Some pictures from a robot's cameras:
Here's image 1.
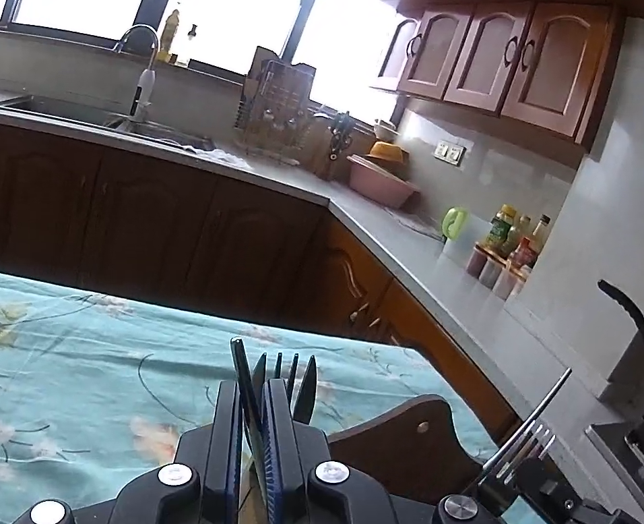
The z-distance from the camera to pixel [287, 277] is 1.422 m.
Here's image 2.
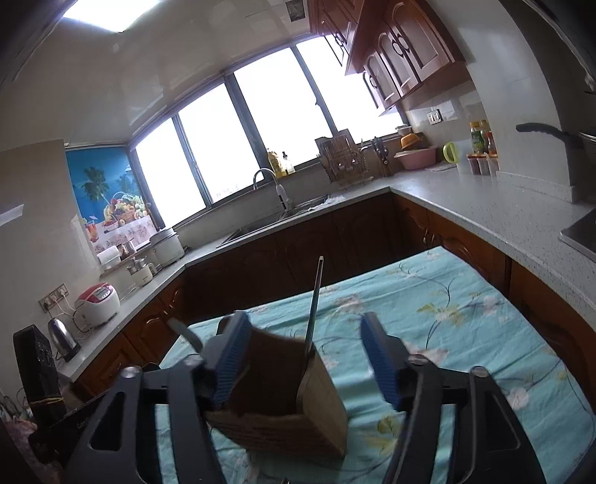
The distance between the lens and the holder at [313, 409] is 0.145 m.
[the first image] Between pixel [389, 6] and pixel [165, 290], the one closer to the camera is pixel [165, 290].
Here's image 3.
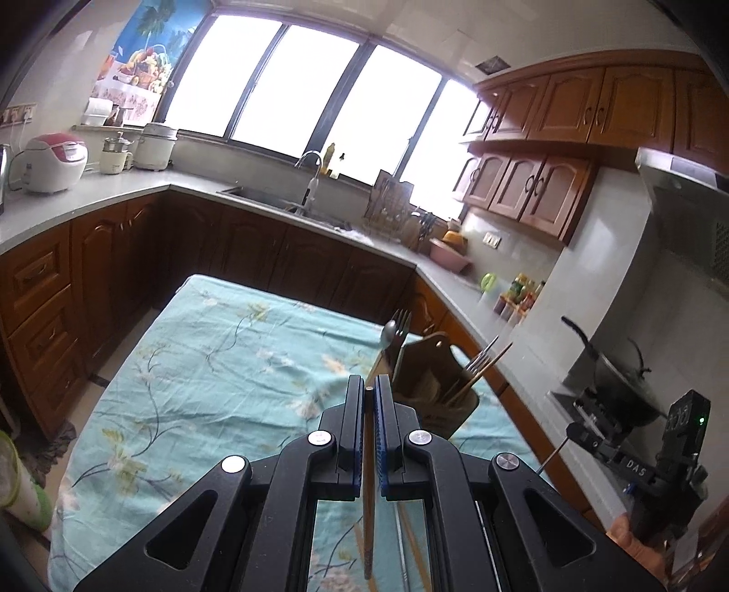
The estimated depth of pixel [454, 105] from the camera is 1.640 m.
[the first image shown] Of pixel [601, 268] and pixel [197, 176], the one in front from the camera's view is pixel [601, 268].
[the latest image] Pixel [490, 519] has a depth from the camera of 0.058 m.
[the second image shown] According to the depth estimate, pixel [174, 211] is 1.901 m from the camera.
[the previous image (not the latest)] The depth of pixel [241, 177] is 1.763 m.
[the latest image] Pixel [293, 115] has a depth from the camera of 1.580 m.
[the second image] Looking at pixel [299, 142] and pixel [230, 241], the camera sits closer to pixel [230, 241].
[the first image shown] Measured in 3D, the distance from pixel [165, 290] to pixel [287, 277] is 0.411 m.
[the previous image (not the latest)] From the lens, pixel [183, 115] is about 1.583 m away.
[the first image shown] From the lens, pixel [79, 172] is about 1.039 m away.
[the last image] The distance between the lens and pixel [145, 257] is 1.151 m.
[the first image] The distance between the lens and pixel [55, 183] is 1.024 m.
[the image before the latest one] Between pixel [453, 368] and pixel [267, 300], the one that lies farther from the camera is pixel [267, 300].
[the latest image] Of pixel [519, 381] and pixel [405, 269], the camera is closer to pixel [519, 381].
